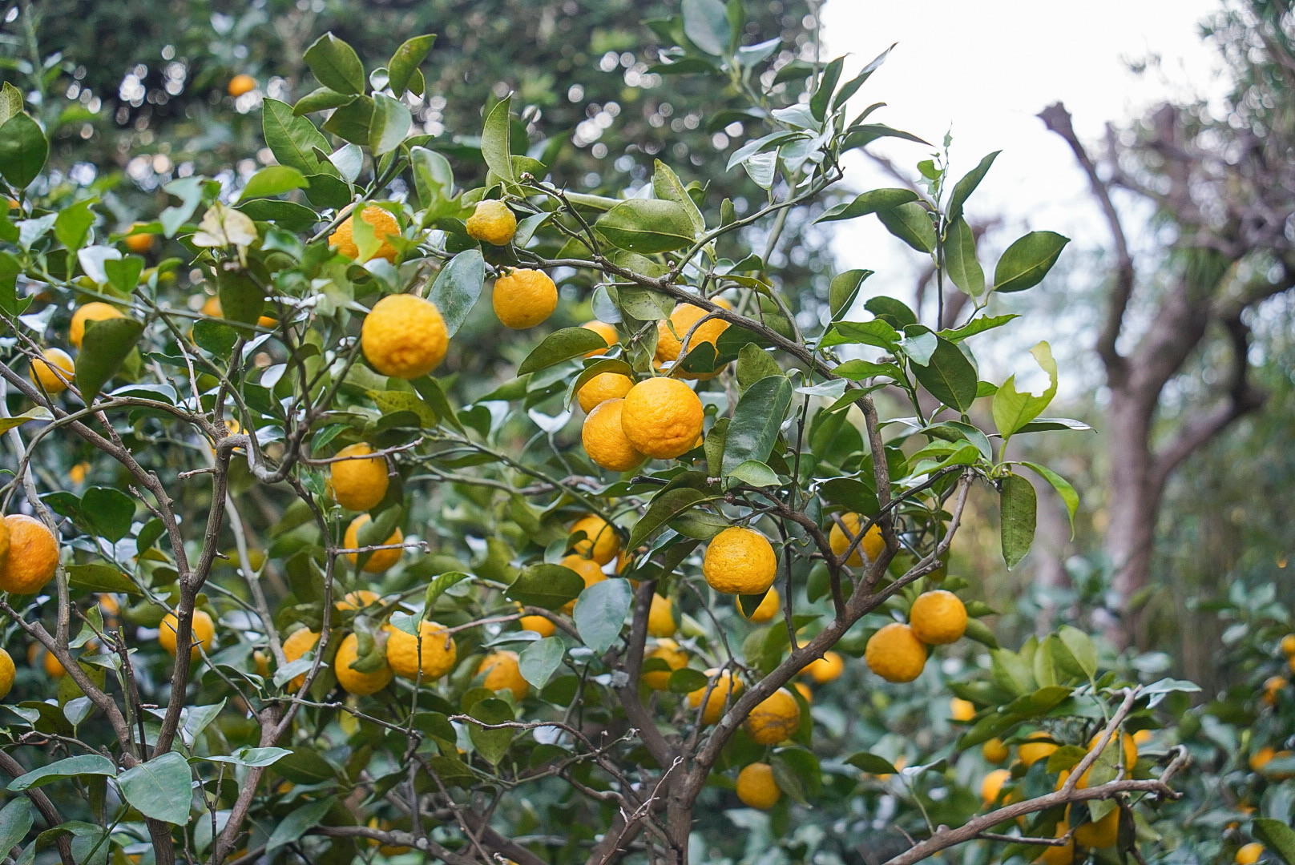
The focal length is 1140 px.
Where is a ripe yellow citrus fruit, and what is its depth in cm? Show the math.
Position in the image: (405, 335)
Endpoints: (361, 325), (448, 348)
Size in pixels = √((448 − 361)² + (348 − 325)²) = 90 px
Actual size ≈ 6.2 cm
Depth = focal length × actual size ÷ size in pixels = 1140 × 6.2 ÷ 90 = 78.5 cm
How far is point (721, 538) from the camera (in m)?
0.929
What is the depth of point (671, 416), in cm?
86.9
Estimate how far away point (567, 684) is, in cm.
115.2
